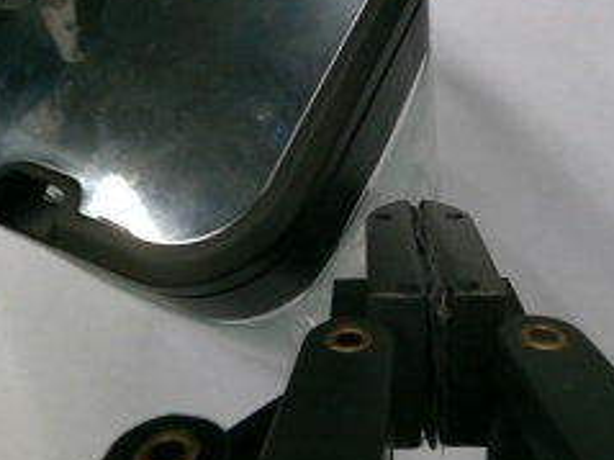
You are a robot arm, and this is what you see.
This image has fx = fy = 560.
Looking at this photo, what's the depth of the point at 589,425?
53 millimetres.
what is distance of the point at 533,224 to the camera
152 millimetres.
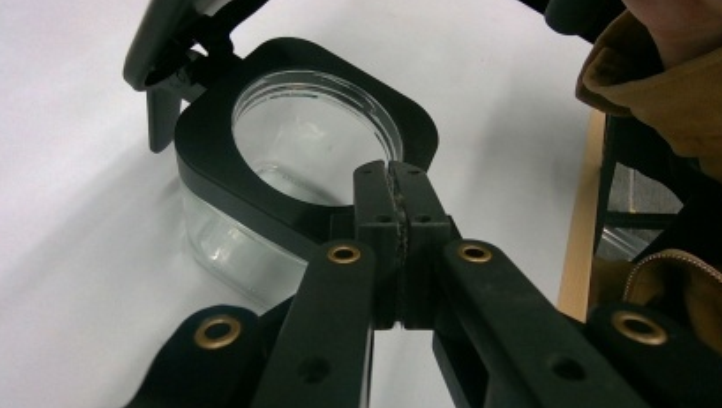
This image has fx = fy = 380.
Looking at this photo, what's the depth of the black collar at 251,177?
109 millimetres.
what is distance of the point at 516,202 to the camera
258 millimetres.
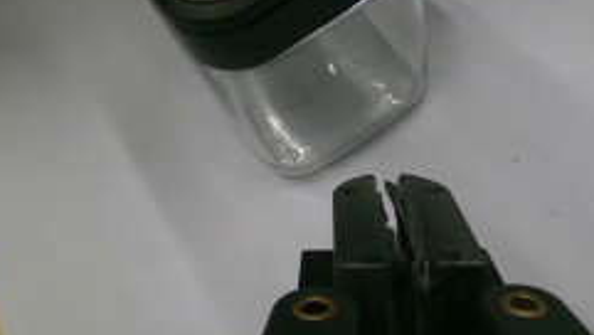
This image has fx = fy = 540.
Looking at this photo, what's the depth of the point at 33,168?
237 millimetres.
what is distance of the jar at 314,72 to the camera
152 millimetres.
